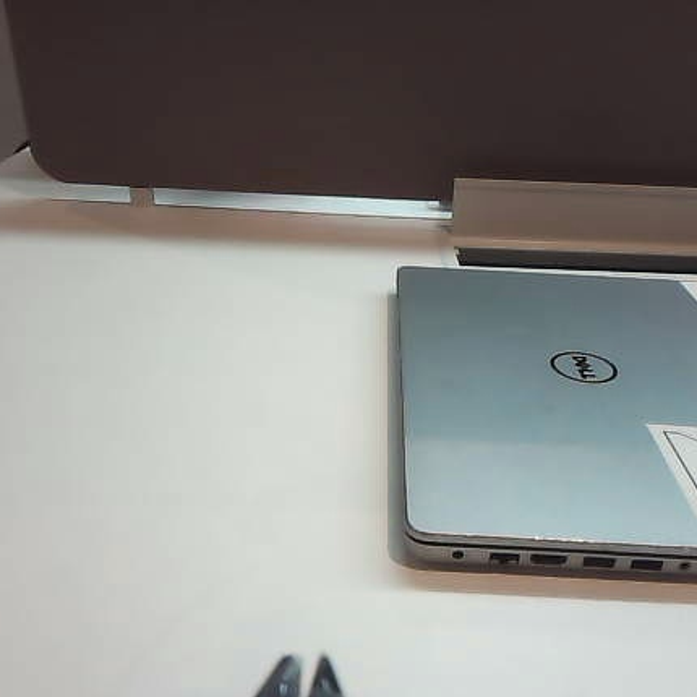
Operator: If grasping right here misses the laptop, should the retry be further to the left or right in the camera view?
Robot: right
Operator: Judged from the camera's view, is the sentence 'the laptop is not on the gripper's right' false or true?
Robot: false
